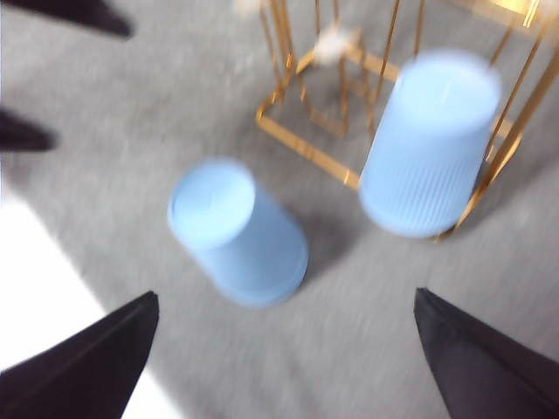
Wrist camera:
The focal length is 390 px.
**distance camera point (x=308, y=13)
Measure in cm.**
about 47.1 cm

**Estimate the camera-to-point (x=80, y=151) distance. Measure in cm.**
about 44.3 cm

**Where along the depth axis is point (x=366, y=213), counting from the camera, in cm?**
about 35.4 cm

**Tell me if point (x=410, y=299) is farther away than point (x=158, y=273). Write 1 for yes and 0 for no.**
0

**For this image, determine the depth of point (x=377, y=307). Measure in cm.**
about 31.9 cm

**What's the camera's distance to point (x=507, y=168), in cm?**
about 34.9 cm

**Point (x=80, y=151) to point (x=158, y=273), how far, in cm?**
about 18.4 cm

